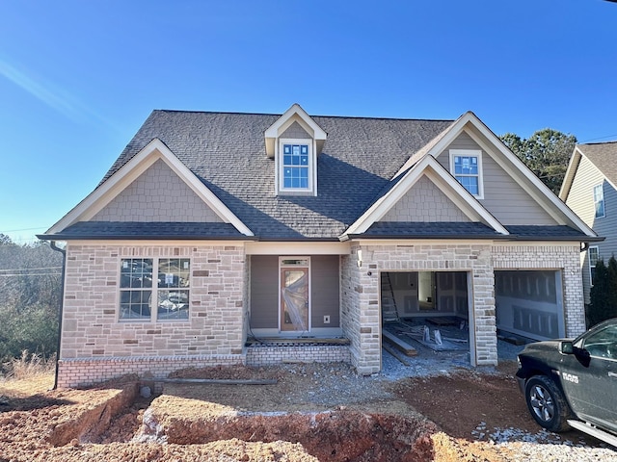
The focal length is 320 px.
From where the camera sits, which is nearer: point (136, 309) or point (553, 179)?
point (136, 309)

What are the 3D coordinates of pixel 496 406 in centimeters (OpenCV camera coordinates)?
(368, 345, 633)

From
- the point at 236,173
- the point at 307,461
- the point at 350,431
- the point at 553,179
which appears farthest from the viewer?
the point at 553,179

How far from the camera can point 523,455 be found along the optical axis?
4.61 metres

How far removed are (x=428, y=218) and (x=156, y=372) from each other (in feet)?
26.3

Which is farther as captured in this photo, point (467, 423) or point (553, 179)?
point (553, 179)

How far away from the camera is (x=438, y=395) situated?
22.5 feet

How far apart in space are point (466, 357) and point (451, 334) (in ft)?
9.51

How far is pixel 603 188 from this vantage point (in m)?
15.3

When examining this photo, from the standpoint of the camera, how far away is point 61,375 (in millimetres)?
7859

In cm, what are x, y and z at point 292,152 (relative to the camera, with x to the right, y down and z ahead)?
(-53, -264, 1084)

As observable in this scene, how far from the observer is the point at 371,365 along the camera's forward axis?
8.06 meters

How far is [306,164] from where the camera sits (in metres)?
10.9

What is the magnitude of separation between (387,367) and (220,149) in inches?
370

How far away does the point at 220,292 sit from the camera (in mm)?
8445

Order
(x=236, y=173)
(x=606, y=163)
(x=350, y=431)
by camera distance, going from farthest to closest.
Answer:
(x=606, y=163) > (x=236, y=173) > (x=350, y=431)

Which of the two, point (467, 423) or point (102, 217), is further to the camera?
point (102, 217)

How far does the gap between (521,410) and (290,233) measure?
6410 millimetres

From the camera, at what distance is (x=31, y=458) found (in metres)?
4.66

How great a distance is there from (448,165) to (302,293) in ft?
20.5

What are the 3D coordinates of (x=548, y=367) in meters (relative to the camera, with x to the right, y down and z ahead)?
(4.01, 2.28, 5.39)

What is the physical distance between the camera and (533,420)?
570 cm

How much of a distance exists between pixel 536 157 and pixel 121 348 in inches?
1468
